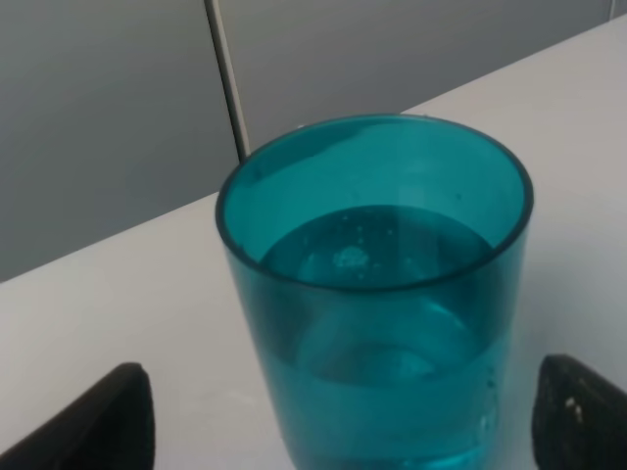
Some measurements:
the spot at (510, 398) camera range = 0.195 m.
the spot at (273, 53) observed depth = 0.431 m.
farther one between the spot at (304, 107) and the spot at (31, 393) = The spot at (304, 107).
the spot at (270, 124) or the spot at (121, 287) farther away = The spot at (270, 124).
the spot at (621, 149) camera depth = 0.305 m.
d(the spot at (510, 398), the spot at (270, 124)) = 0.319 m.
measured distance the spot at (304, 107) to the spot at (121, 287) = 0.259 m.
